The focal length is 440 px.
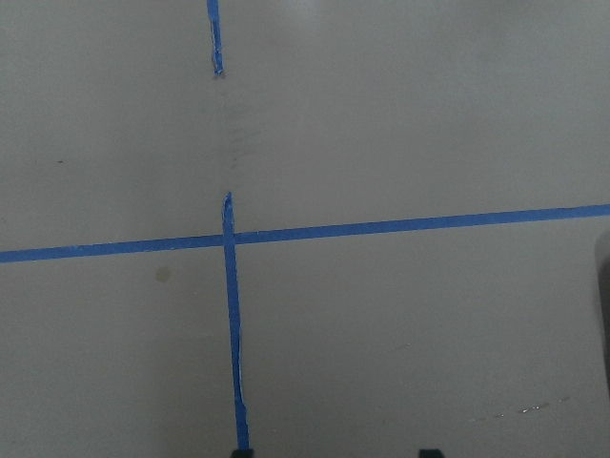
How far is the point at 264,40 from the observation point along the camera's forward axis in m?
0.404

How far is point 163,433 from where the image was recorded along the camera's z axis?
0.382 m

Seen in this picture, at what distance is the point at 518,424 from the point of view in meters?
0.387

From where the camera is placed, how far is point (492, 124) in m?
0.403

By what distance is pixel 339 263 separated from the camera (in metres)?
0.393

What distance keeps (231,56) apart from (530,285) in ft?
1.110

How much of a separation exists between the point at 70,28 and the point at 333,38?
0.240m

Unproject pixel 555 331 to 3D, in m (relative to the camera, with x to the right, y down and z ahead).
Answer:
(0.221, 0.089, 0.392)

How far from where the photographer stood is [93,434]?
38.1 cm

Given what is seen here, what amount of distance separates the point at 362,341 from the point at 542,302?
0.164 meters

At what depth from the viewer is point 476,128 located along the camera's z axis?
0.402 m

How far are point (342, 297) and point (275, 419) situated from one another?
0.120 m

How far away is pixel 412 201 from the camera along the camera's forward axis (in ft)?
1.305

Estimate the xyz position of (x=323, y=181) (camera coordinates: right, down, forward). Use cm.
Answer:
(1.6, -4.5, 39.8)

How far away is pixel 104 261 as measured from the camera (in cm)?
39.0

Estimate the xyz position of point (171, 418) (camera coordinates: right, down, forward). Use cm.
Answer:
(-11.6, 16.1, 38.3)

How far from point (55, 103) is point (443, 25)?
0.360 m

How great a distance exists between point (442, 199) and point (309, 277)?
138 mm
